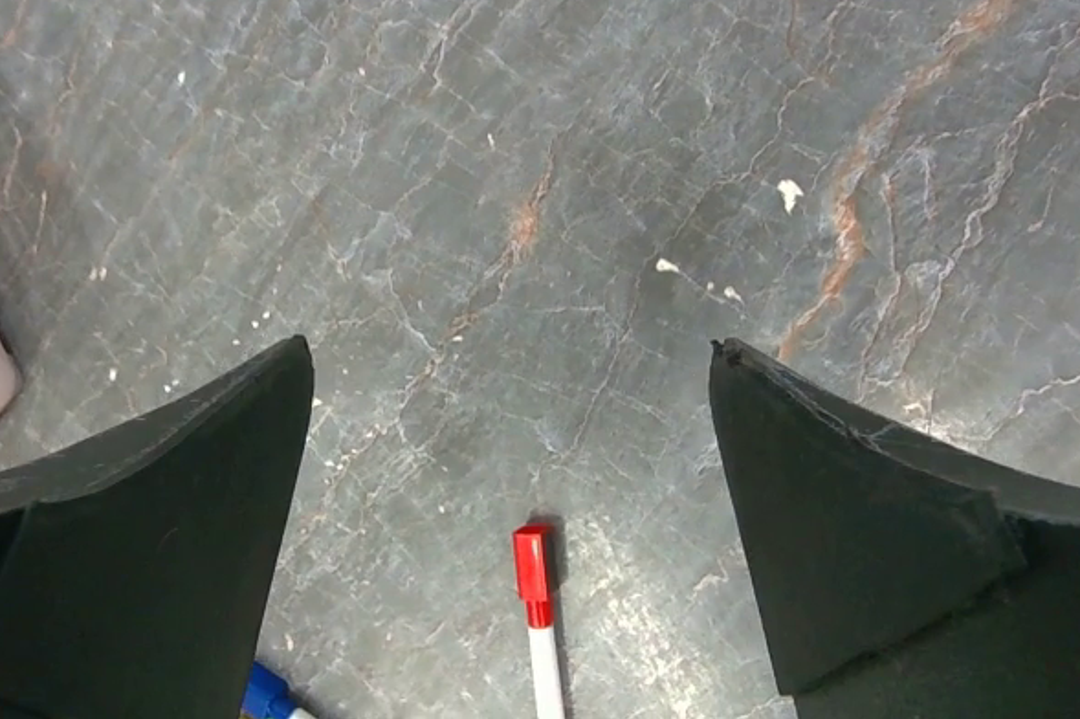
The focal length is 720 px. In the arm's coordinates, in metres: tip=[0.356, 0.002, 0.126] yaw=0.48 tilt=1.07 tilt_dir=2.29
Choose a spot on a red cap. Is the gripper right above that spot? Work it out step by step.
Red cap: pixel (530, 538)
Where the gripper would land: (639, 368)
Error right in the image ≈ -0.038 m
Error up in the image ≈ -0.060 m
Image right, in the arm's axes = (cos(yaw), sin(yaw)) = (cos(0.48), sin(0.48)) = (0.887, 0.462)
Image up, in the arm's axes = (-sin(yaw), cos(yaw)) = (-0.462, 0.887)
Move = error right × image right + error up × image up = -0.038 × (0.887, 0.462) + (-0.060) × (-0.462, 0.887) = (-0.006, -0.071) m
New position = tip + move = (0.356, 0.002) + (-0.006, -0.071) = (0.350, -0.069) m
Distance to move = √((-0.006)² + (-0.071)²) = 0.071 m
Lined up (within 0.02 m)? 0.071 ≥ 0.02, so no
